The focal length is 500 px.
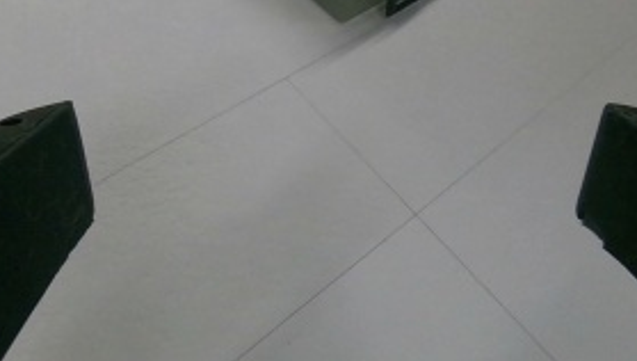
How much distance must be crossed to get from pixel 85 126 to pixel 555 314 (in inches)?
8.59

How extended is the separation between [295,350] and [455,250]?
3.18 inches

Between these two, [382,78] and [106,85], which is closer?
[106,85]

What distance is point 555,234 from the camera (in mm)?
227

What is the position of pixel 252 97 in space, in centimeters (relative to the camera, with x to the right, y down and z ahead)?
(-3.2, -4.1, 24.0)

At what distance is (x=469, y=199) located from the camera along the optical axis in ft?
0.752

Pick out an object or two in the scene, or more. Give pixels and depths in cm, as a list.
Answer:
- table (46,1): 25.1 cm

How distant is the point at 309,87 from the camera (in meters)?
0.247

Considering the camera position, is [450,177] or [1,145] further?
[450,177]

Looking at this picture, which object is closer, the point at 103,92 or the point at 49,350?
the point at 49,350

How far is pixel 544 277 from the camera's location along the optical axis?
216 mm

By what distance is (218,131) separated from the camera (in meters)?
0.228

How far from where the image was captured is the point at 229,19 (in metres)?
0.262

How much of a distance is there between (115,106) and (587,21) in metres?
0.275

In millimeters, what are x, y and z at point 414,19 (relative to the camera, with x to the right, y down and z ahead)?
(54, -92, 281)

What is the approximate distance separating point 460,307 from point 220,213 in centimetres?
10.6

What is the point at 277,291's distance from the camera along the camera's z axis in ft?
0.646

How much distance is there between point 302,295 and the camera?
7.77 inches
